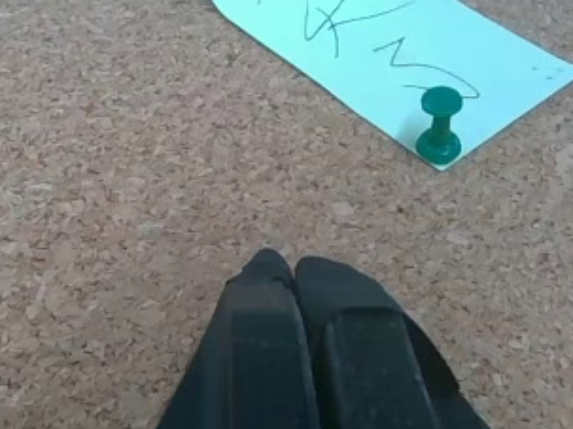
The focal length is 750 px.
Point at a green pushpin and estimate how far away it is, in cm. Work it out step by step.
Pixel: (441, 148)
Endpoints: (437, 165), (441, 86)
Size in the image = √((441 − 437)² + (165 − 86)²) = 79 px
Physical size ≈ 1.4 cm
Depth = focal length × physical size / size in the image = 750 × 1.4 / 79 = 13.3 cm
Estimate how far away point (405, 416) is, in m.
0.063
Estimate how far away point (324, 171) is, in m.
0.130
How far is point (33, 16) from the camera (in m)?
0.153
